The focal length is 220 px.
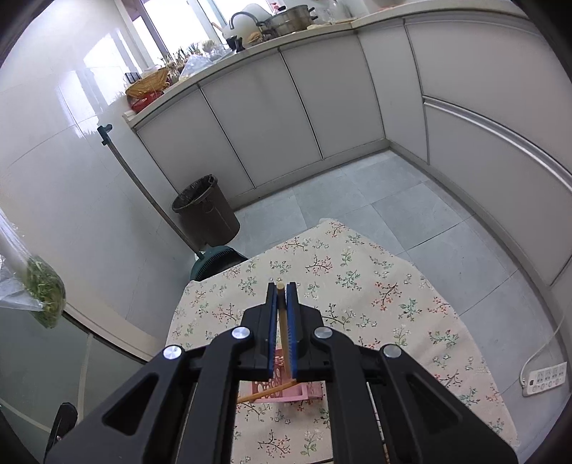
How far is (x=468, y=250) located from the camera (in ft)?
1.825

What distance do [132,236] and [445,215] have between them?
3.983 feet

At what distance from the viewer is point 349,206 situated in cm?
95.0

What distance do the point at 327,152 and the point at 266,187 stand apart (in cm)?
39.2

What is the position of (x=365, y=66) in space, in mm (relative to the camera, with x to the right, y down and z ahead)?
(419, -853, 804)

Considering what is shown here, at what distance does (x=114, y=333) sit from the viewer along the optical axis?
0.363 m

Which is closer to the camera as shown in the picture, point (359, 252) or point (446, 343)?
point (446, 343)

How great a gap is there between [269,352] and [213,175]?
105.8 centimetres

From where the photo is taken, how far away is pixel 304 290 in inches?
16.60

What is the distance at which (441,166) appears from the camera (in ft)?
2.327

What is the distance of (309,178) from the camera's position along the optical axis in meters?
1.227

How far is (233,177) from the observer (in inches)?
44.89

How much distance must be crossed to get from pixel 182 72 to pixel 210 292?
98.3 centimetres

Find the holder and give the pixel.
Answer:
[286, 391]

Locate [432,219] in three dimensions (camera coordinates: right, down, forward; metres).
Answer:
(0.582, -0.066, 0.712)

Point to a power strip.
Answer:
(543, 380)

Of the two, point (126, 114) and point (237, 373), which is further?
point (126, 114)

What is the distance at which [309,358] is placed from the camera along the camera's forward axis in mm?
66
